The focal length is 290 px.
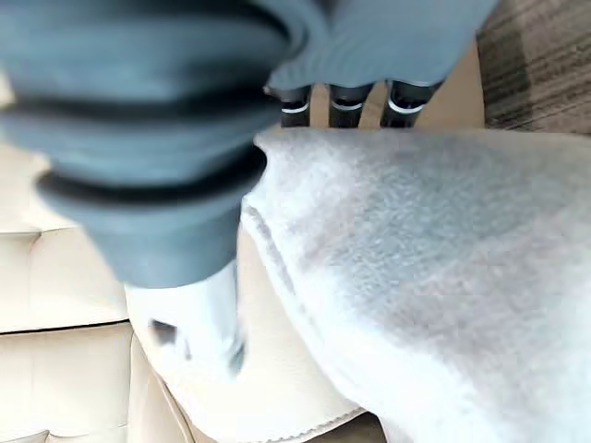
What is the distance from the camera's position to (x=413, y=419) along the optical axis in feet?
0.316

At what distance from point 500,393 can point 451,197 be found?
0.198 feet

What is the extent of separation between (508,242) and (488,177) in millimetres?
22

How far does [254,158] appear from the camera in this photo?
7.1 centimetres

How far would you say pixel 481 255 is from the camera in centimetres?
9.5

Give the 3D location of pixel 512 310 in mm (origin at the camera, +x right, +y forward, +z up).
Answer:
(69, 87, -22)

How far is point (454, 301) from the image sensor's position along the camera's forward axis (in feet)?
0.306

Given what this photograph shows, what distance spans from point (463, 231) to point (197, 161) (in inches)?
3.43

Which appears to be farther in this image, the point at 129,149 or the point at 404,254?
the point at 404,254

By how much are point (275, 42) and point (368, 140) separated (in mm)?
52

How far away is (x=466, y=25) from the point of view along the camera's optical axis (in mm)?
66

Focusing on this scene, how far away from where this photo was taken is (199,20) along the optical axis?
49 millimetres

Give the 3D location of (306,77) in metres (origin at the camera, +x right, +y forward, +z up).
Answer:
(0.006, 0.075, 0.041)

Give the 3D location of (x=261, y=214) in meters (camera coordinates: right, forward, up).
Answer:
(-0.007, 0.110, 0.009)

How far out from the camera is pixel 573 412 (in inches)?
3.01

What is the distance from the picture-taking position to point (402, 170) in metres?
0.098

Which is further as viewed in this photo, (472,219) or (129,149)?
(472,219)

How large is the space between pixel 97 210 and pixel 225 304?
0.042 meters

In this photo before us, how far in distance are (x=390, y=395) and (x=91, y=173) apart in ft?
0.353

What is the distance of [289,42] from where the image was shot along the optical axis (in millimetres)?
63
